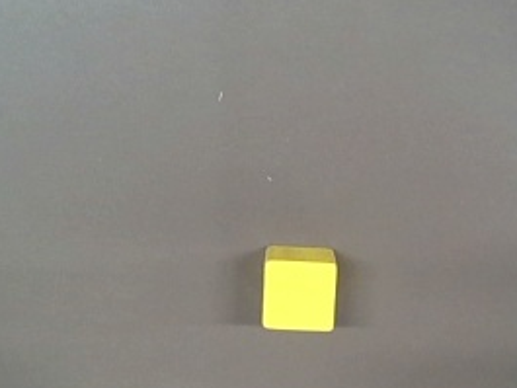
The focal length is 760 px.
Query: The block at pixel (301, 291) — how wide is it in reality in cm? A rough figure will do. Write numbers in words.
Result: five centimetres
